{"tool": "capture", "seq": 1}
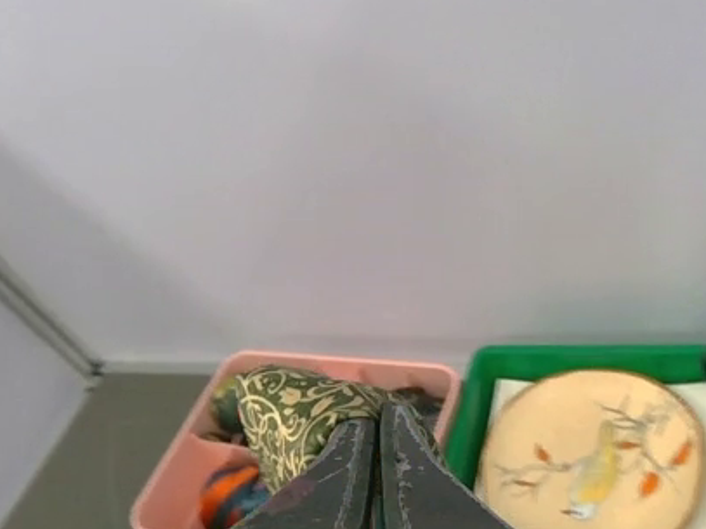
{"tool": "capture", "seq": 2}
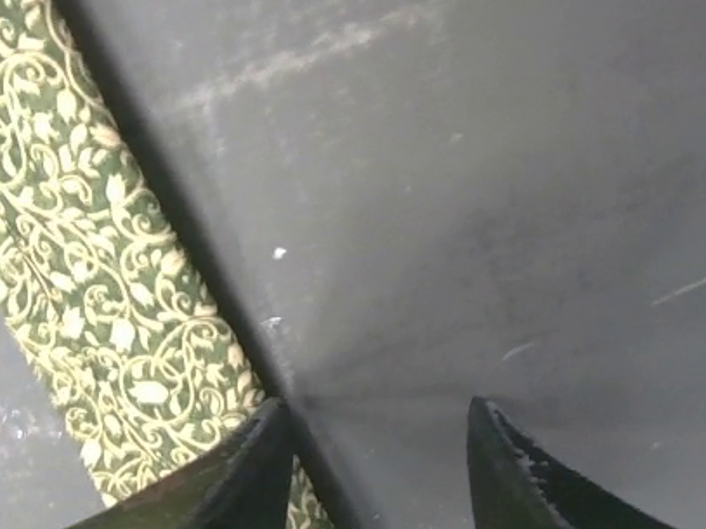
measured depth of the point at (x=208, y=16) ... 13 cm
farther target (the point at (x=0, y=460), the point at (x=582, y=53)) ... The point at (x=0, y=460)
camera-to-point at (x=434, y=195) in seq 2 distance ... 13 cm
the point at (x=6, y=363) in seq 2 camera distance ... 17 cm
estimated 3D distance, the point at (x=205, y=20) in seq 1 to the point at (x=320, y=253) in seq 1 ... 26 cm
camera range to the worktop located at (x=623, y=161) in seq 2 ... 13 cm
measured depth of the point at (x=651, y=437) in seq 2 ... 14 cm
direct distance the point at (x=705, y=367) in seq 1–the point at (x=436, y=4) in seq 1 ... 39 cm
